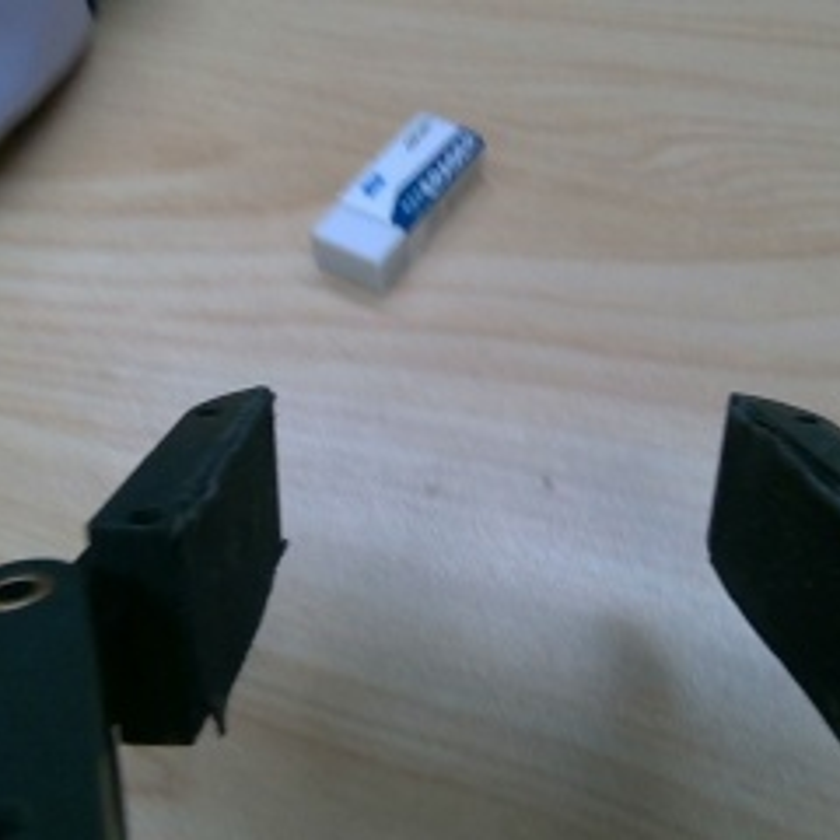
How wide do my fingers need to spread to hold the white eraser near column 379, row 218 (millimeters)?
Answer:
18 millimeters
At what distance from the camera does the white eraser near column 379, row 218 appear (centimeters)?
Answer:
15.2 centimeters
